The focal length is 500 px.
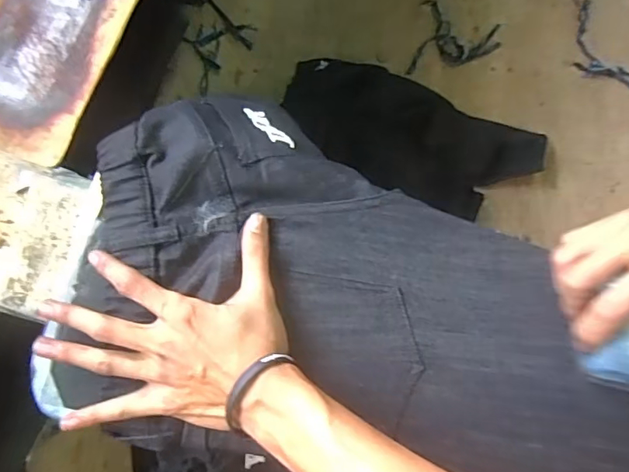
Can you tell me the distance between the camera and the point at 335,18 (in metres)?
1.392

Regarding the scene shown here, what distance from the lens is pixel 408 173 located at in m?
1.291

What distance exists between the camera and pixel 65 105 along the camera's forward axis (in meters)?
0.436

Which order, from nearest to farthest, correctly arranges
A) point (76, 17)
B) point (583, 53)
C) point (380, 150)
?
1. point (76, 17)
2. point (380, 150)
3. point (583, 53)

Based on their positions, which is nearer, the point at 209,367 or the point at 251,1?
the point at 209,367

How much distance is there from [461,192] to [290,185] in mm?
972

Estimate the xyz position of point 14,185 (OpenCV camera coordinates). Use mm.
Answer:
(-257, -43, 401)

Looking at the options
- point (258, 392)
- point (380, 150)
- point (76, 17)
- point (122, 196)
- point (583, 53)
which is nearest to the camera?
point (258, 392)

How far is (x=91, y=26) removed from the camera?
453 mm

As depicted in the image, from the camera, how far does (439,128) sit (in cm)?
130.5

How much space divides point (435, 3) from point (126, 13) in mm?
1155

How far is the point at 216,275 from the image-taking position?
38.7 centimetres

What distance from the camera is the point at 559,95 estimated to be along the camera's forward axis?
4.587 feet

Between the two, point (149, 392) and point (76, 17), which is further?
point (76, 17)

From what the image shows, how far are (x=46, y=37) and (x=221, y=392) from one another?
36.8cm

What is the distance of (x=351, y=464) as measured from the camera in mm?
293

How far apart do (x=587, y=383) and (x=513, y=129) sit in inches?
41.75

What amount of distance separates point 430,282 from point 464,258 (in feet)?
0.116

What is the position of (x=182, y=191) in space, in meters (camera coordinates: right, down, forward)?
(-0.108, -0.036, 0.398)

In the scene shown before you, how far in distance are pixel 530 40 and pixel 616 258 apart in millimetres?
1239

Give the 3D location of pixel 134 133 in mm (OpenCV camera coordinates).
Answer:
(-152, -86, 406)

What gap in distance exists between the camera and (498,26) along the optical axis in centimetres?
141.3
